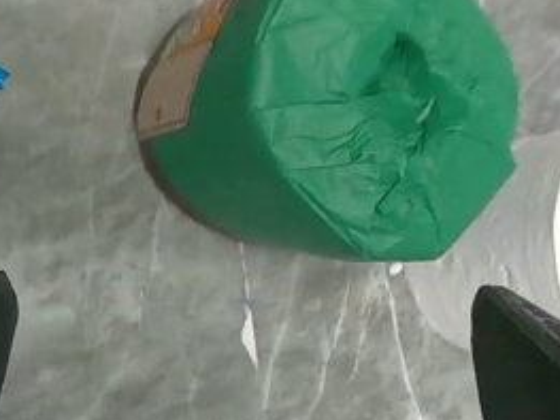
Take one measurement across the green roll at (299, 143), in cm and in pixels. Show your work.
Real size ≈ 13.9 cm
Edges: (193, 217), (485, 16)
Size in the image = sqrt((485 - 193)^2 + (217 - 16)^2) = 354 px
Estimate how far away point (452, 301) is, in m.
0.40
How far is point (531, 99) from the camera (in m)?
0.47
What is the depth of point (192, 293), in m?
0.37
